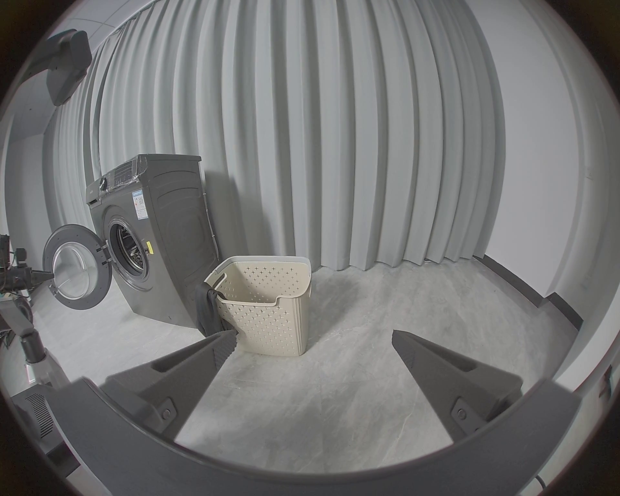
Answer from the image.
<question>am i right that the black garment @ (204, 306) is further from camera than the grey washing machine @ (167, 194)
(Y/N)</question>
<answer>N</answer>
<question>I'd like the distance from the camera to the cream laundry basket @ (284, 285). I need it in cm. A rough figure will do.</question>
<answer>75 cm</answer>
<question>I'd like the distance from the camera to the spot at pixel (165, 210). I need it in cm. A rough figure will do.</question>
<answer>54 cm</answer>
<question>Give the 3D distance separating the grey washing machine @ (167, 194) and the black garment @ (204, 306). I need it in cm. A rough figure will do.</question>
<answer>50 cm</answer>
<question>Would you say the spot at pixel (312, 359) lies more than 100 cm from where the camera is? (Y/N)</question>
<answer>N</answer>
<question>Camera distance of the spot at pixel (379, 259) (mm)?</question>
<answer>1245 mm</answer>
